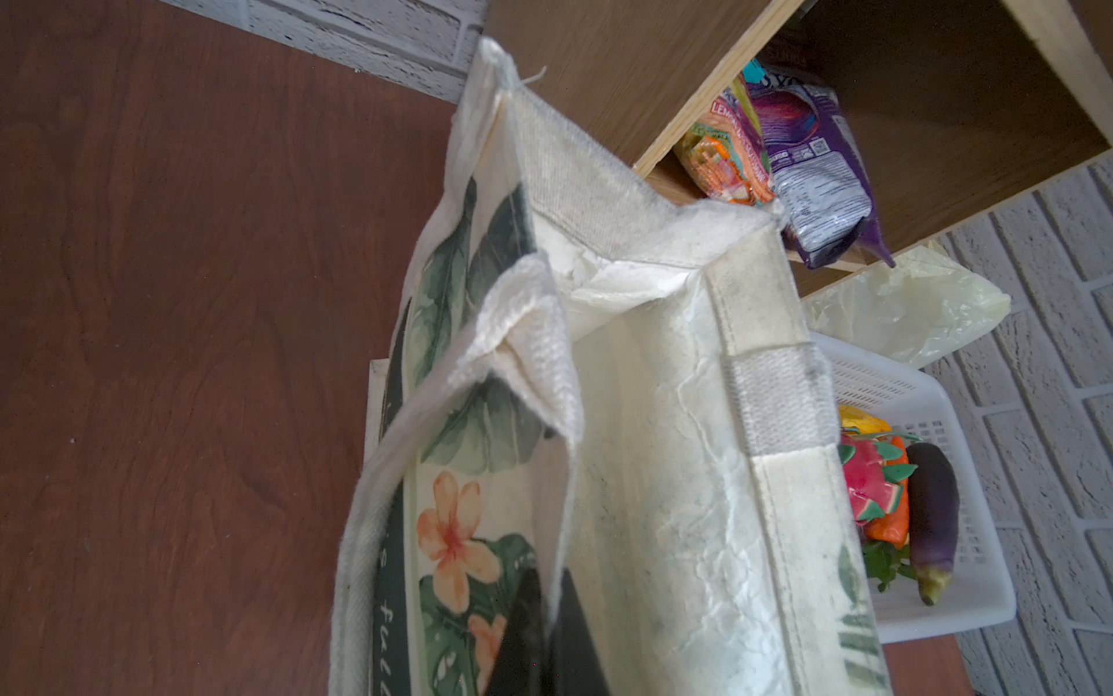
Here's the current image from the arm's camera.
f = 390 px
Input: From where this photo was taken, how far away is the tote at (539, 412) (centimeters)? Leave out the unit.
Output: 8.3
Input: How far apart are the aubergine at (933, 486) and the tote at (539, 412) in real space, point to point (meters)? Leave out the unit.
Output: 0.620
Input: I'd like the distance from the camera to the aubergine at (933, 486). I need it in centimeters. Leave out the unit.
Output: 46.9
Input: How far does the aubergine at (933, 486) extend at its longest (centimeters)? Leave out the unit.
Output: 18.8
